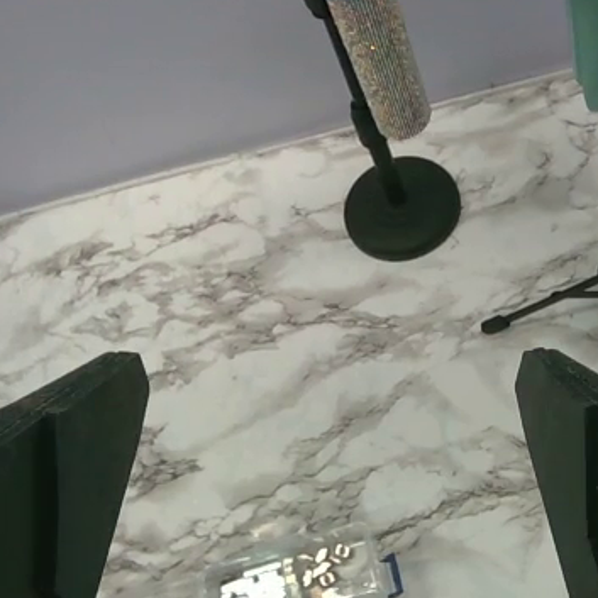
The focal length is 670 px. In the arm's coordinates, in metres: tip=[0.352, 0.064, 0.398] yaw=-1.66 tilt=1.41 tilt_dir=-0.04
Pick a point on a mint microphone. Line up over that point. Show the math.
Mint microphone: at (593, 39)
Going straight down, the gripper lands at: (495, 573)
Error right in the image: about 0.107 m
Error up in the image: about 0.255 m
Image right, in the arm's axes = (cos(yaw), sin(yaw)) = (cos(-1.66), sin(-1.66)) = (-0.089, -0.996)
Image up, in the arm's axes = (-sin(yaw), cos(yaw)) = (0.996, -0.089)
Move = error right * image right + error up * image up = 0.107 * (-0.089, -0.996) + 0.255 * (0.996, -0.089) = (0.244, -0.129) m
Goal = tip + move = (0.352, 0.064) + (0.244, -0.129) = (0.596, -0.065) m
Length of the move = sqrt(0.244^2 + (-0.129)^2) = 0.276 m
Lined up already (within 0.02 m)? 0.276 >= 0.02, so no
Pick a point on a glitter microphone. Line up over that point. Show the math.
Glitter microphone: at (378, 39)
Going straight down, the gripper lands at: (495, 573)
Error right in the image: about -0.016 m
Error up in the image: about 0.266 m
Image right, in the arm's axes = (cos(yaw), sin(yaw)) = (cos(-1.66), sin(-1.66)) = (-0.089, -0.996)
Image up, in the arm's axes = (-sin(yaw), cos(yaw)) = (0.996, -0.089)
Move = error right * image right + error up * image up = -0.016 * (-0.089, -0.996) + 0.266 * (0.996, -0.089) = (0.266, -0.008) m
Goal = tip + move = (0.352, 0.064) + (0.266, -0.008) = (0.618, 0.056) m
Length of the move = sqrt(0.266^2 + (-0.008)^2) = 0.266 m
Lined up already (within 0.02 m)? 0.266 >= 0.02, so no
